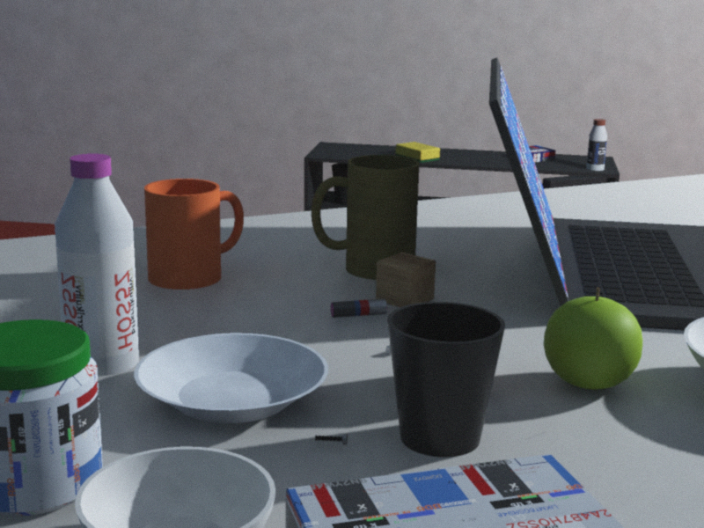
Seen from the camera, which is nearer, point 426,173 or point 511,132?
point 511,132

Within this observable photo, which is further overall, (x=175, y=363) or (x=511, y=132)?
(x=511, y=132)

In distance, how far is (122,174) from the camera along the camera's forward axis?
4.555 meters

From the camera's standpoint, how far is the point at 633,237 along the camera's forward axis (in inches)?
46.29

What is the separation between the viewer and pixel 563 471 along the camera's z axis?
56.0cm

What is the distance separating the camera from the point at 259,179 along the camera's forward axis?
4.465 m

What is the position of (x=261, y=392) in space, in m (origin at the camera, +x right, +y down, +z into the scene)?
(-0.068, 0.096, 0.781)

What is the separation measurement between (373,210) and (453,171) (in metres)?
3.331

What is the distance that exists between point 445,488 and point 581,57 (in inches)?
149.00

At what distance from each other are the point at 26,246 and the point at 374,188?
396 millimetres

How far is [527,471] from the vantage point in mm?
560

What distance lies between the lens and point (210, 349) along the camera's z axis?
82.6 centimetres

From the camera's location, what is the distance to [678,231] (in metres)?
1.208

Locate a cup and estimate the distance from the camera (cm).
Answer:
(443, 374), 67.1 cm

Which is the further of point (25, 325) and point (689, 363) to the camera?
point (689, 363)

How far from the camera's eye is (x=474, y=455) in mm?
702

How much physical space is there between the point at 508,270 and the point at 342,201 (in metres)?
1.751

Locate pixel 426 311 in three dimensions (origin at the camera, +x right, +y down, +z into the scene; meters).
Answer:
(0.052, 0.034, 0.732)

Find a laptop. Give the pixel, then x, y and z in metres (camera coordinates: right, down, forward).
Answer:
[605,249], at (0.275, -0.016, 1.129)
